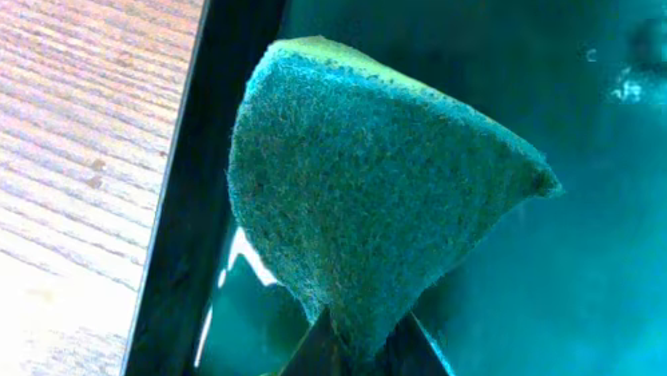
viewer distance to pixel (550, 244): 133 millimeters.
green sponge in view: Yes.
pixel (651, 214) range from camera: 127 millimeters.
